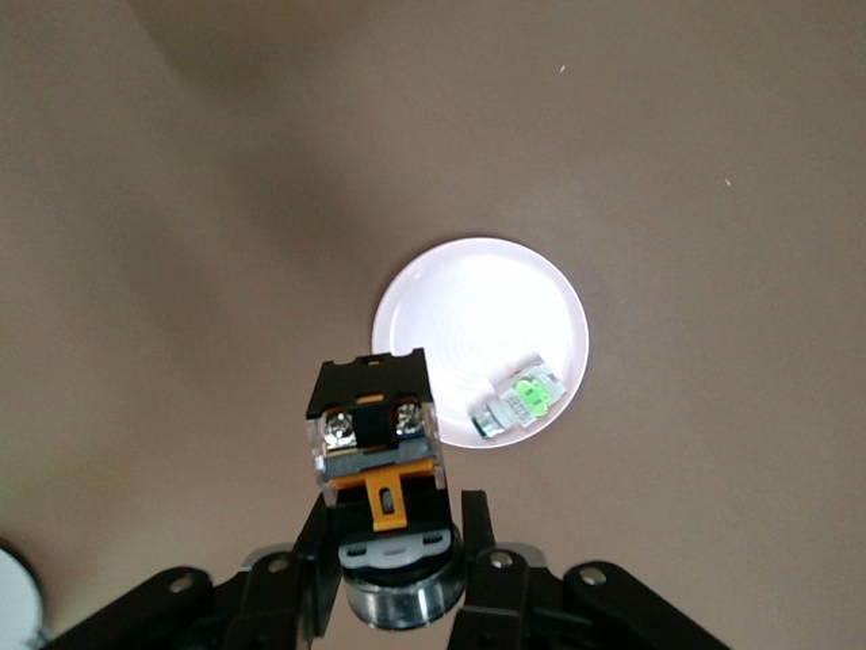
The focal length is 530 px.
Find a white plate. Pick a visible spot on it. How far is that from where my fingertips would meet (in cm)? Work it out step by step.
Where the fingertips would meet: at (401, 517), depth ≈ 16.4 cm
White plate: at (482, 304), depth ≈ 45.6 cm
Ahead = object depth - fingertip depth = 45.6 - 16.4 = 29.2 cm
Right of the fingertips ≈ 5.1 cm
Down from the fingertips ≈ -8.0 cm
Straight-line distance = √(ahead² + right² + down²) = √(29.2² + 5.1² + (-8.0)²) = 30.7 cm
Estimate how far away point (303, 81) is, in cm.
43.1
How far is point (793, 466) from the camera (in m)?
0.475
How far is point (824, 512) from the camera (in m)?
0.482
